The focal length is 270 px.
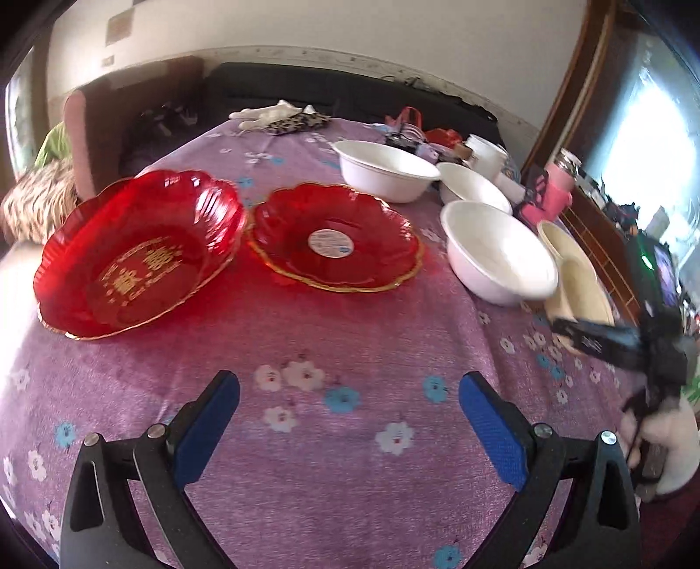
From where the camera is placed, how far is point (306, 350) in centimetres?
18.3

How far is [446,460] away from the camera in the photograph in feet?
0.491

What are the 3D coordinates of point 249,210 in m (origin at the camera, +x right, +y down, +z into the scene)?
(-0.109, -0.092, 0.269)

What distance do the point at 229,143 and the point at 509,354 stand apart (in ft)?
1.661

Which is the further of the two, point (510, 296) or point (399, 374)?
point (510, 296)

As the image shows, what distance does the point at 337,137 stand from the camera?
1.605 ft

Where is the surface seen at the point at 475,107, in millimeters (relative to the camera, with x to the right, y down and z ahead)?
(780, -1165, 1231)

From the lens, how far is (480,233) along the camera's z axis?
0.306 metres

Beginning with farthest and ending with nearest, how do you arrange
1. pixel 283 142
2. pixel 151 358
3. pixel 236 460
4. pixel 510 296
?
pixel 283 142 → pixel 510 296 → pixel 151 358 → pixel 236 460

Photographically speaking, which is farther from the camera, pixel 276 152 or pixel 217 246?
pixel 276 152

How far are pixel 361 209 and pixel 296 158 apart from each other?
181mm

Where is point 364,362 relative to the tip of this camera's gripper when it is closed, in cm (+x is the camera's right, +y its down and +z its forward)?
(1.1, 1.3, 5.7)

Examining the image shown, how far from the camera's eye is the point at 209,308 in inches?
7.25

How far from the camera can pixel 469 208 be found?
28.7 cm

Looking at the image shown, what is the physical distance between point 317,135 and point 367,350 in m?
0.464

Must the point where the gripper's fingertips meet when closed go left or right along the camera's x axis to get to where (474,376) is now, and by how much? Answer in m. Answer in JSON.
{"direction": "right", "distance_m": 0.051}

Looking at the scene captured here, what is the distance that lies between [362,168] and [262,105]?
4.337 feet

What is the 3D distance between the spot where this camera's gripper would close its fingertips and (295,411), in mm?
54

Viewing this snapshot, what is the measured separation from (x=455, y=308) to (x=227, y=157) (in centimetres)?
37.2

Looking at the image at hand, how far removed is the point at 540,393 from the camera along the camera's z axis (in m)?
0.202

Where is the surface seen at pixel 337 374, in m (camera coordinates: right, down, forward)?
(-0.009, 0.054, 0.177)

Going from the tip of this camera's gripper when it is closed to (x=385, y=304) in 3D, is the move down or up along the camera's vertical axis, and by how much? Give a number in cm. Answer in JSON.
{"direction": "up", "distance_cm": 2.7}

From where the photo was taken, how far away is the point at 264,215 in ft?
0.778

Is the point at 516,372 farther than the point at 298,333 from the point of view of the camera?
Yes

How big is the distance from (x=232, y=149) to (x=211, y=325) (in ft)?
1.104

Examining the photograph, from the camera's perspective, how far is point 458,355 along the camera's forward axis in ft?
0.687

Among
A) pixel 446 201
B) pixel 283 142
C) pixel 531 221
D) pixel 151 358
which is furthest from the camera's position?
pixel 531 221
